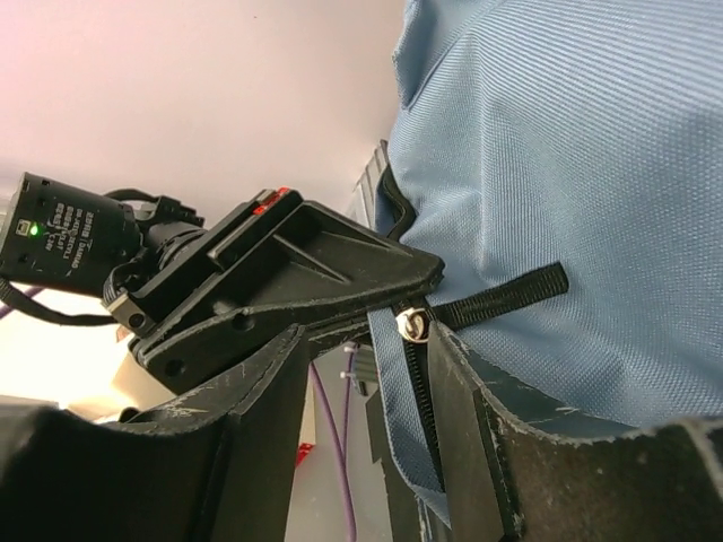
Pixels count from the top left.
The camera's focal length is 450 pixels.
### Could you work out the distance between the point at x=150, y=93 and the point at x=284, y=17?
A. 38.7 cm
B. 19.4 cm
B. 19.4 cm

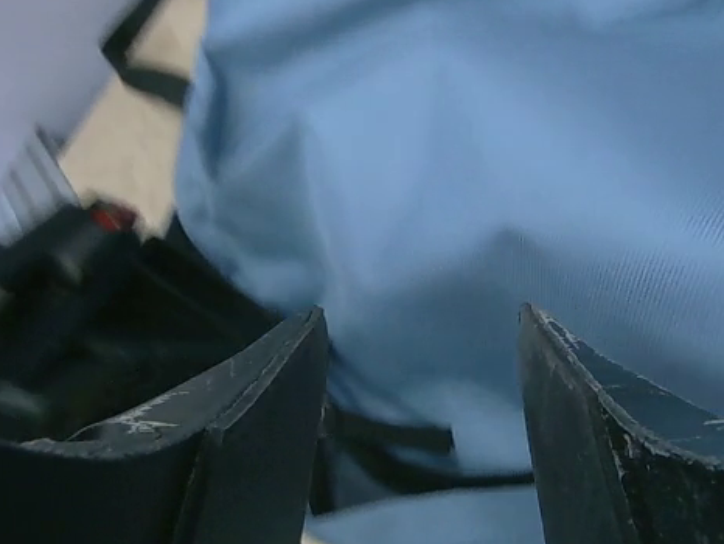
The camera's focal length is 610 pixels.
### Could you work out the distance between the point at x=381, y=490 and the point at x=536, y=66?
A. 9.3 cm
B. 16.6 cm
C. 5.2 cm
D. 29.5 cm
B. 16.6 cm

